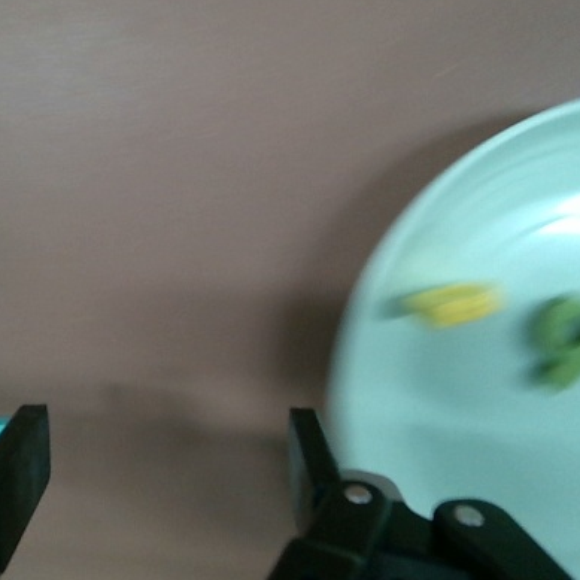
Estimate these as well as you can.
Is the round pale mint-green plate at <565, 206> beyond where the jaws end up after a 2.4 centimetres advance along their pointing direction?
Yep.
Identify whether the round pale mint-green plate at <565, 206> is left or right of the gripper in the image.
The answer is right.
